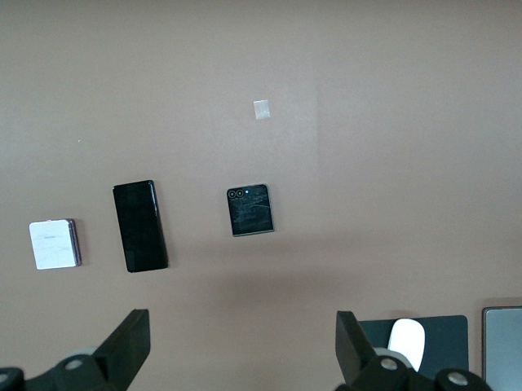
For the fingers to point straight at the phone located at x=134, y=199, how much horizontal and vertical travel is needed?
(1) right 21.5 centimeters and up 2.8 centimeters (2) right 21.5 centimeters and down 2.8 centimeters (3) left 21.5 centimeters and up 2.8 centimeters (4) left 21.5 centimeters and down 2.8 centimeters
(3) left 21.5 centimeters and up 2.8 centimeters
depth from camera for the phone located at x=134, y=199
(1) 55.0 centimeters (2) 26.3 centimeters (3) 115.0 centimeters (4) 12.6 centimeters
(1) 55.0 centimeters
